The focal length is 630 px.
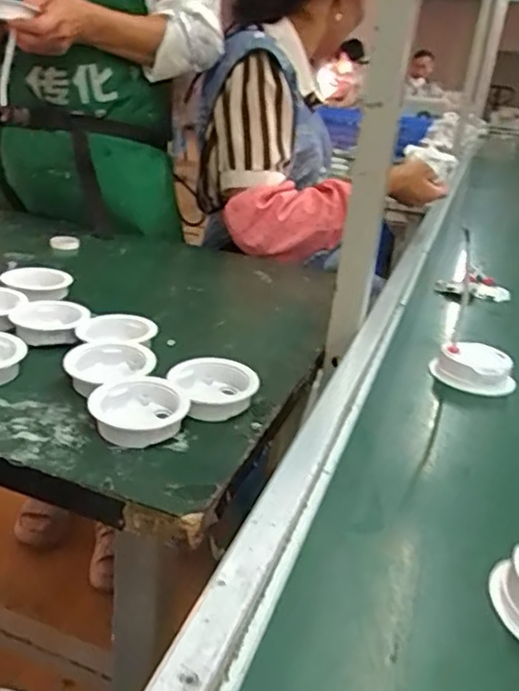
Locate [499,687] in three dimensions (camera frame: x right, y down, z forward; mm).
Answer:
(104, 149, 280)

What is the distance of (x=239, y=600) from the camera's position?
29.3 centimetres

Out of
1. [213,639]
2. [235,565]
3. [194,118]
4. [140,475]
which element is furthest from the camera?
[194,118]

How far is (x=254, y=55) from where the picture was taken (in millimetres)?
1006

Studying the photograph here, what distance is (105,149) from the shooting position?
102.7 centimetres

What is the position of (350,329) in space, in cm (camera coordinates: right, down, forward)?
(9.2, -1.7, 64.4)

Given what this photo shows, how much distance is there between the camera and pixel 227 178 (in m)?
1.043

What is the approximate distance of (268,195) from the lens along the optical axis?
1.004 meters

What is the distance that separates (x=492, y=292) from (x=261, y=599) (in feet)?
2.232

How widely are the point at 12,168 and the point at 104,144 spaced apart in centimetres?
15.9

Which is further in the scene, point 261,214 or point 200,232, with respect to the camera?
point 200,232

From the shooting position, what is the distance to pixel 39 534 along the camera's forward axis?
4.612 feet

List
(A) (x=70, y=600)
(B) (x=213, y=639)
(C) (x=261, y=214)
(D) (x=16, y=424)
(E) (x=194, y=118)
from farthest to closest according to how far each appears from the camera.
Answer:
1. (A) (x=70, y=600)
2. (E) (x=194, y=118)
3. (C) (x=261, y=214)
4. (D) (x=16, y=424)
5. (B) (x=213, y=639)

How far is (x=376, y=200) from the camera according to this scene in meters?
0.582

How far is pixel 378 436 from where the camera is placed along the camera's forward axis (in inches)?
19.04

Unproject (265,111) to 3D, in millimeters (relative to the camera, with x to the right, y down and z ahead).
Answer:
(9, -381, 1018)

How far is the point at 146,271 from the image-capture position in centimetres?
89.5

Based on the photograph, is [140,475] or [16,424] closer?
[140,475]

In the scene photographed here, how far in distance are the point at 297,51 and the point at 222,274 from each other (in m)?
0.502

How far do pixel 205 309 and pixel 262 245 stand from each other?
0.993ft

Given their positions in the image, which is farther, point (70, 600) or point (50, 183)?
point (70, 600)

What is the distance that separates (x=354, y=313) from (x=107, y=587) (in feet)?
3.159
